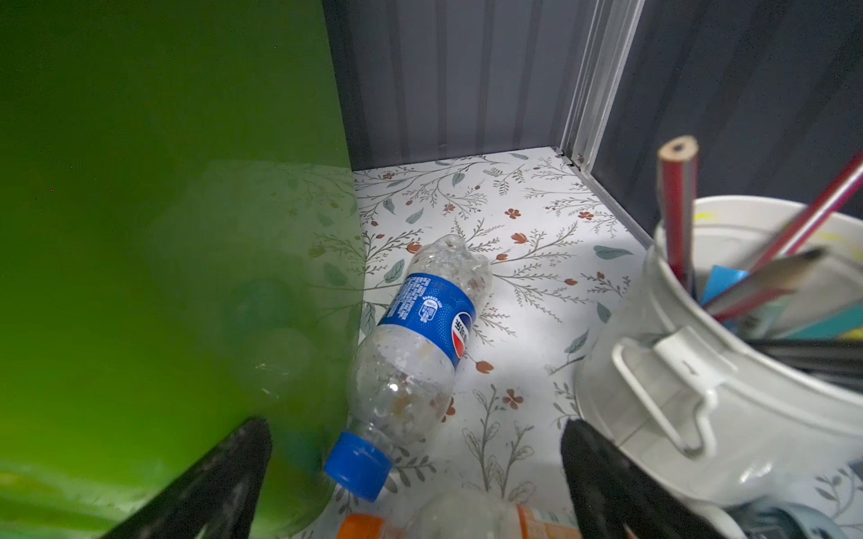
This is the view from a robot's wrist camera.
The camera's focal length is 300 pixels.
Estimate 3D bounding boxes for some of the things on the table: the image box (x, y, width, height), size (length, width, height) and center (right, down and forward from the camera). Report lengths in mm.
1. clear plastic pepsi bottle: [325, 235, 167, 266]; [145, 53, 59]; [-7, 52, 191] mm

